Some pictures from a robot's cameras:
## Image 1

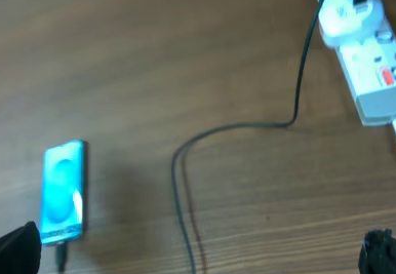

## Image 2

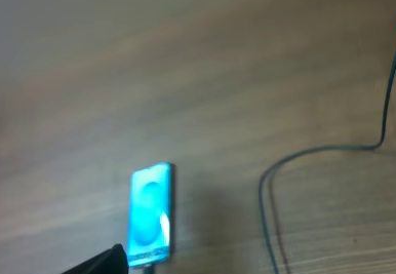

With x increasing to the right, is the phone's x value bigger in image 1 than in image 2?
no
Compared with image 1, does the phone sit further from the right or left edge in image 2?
left
